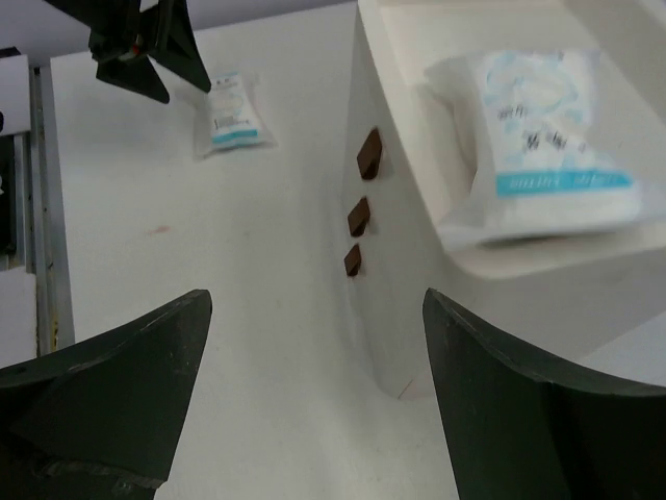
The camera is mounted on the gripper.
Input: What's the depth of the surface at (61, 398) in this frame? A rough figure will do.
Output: The z-distance from the camera to the surface at (61, 398) is 7 cm.
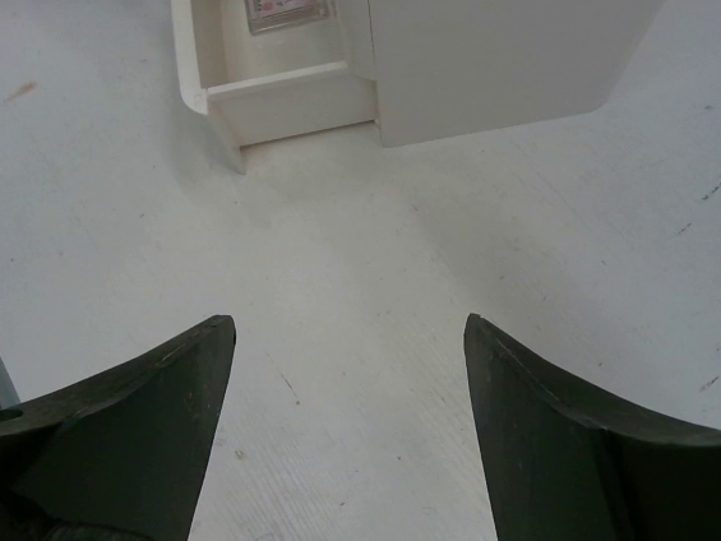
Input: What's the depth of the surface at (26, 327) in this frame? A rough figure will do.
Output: The z-distance from the camera to the surface at (26, 327) is 36 cm.
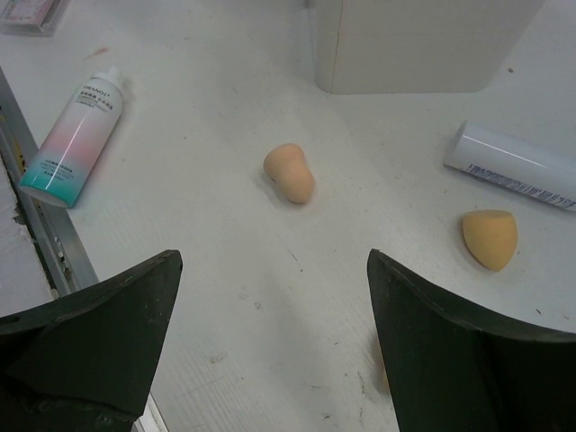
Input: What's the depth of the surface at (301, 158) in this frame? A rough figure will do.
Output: The z-distance from the camera to the surface at (301, 158) is 32 cm.
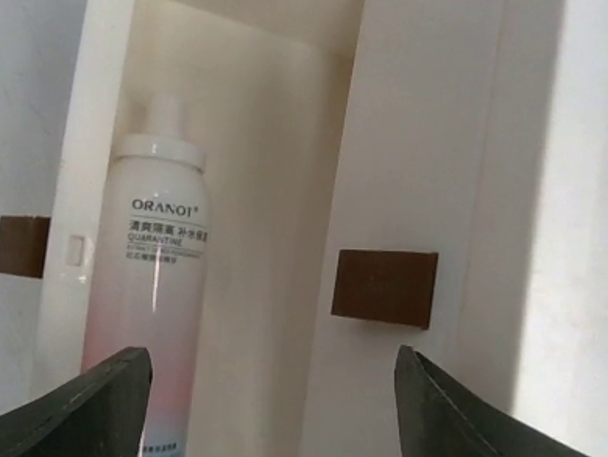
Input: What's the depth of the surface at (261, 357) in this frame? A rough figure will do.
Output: The z-distance from the camera to the surface at (261, 357) is 27 cm.
